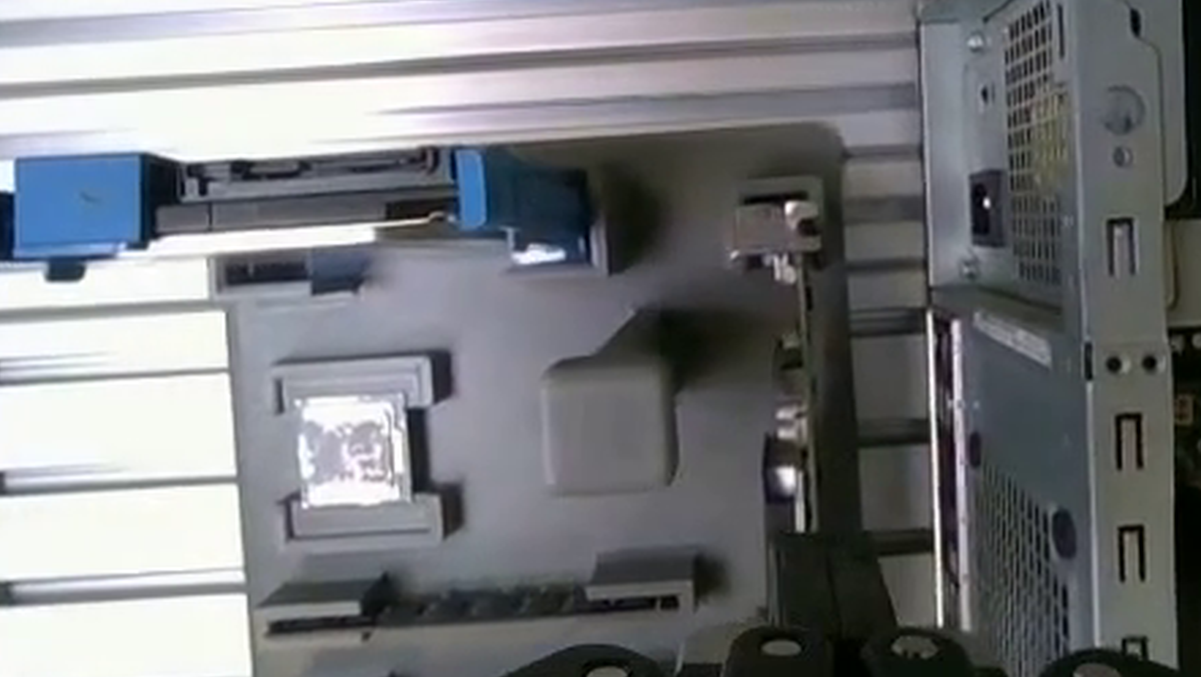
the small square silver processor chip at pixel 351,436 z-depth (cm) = 36
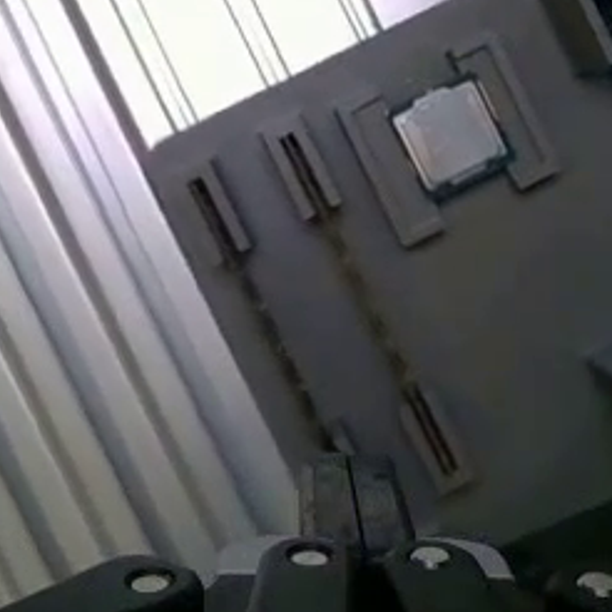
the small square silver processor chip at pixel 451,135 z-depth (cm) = 36
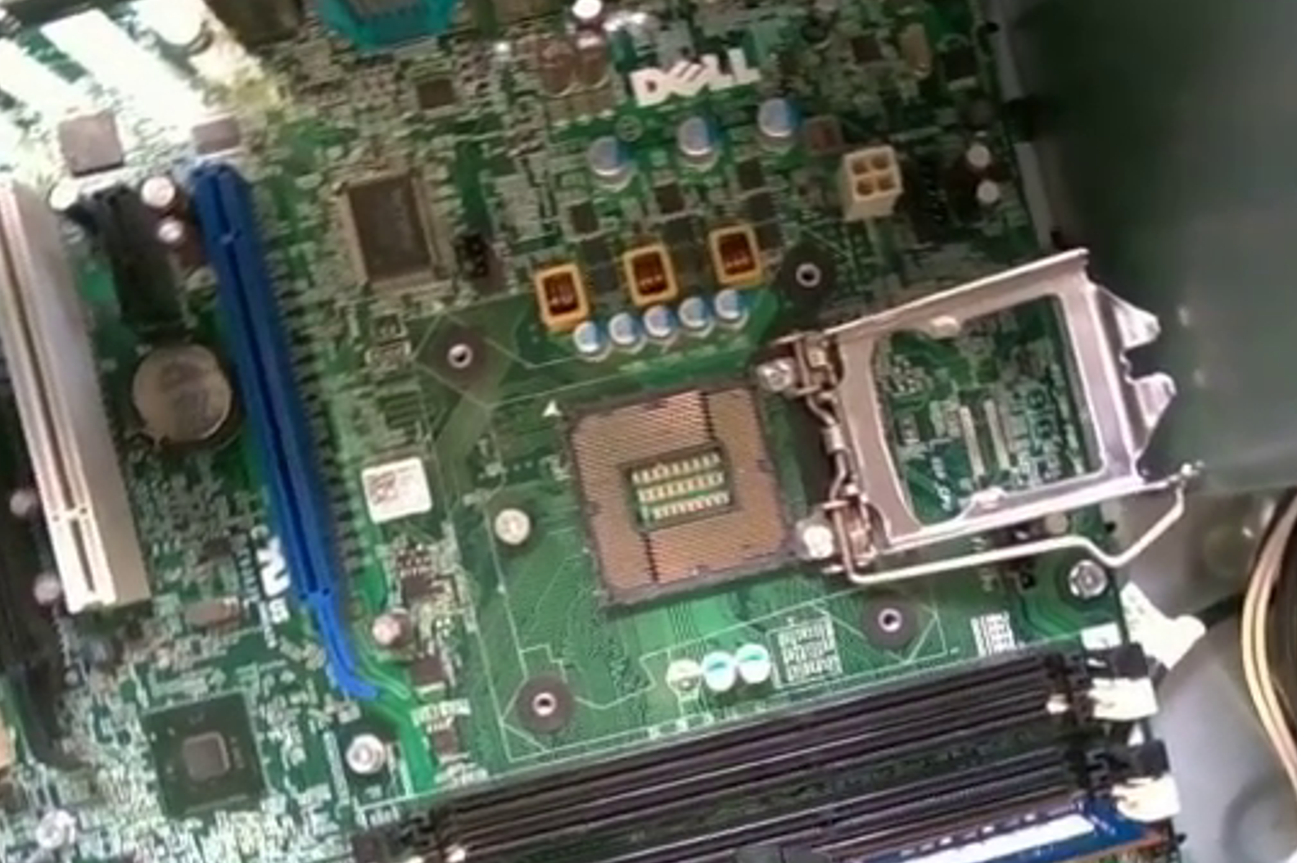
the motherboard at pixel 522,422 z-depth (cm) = 21
